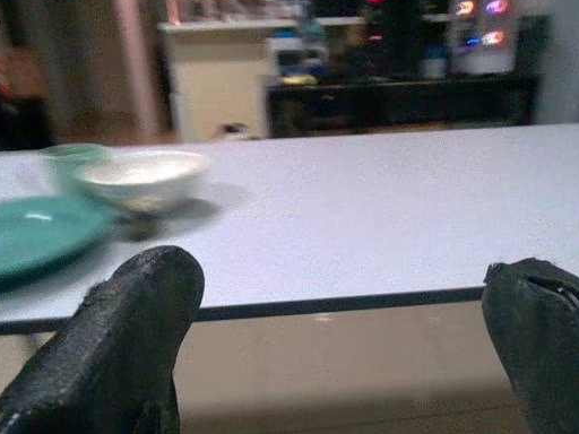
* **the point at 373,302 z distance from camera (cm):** 38
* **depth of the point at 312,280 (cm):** 41
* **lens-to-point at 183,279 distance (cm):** 9
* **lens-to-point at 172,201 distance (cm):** 53
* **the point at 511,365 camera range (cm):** 9
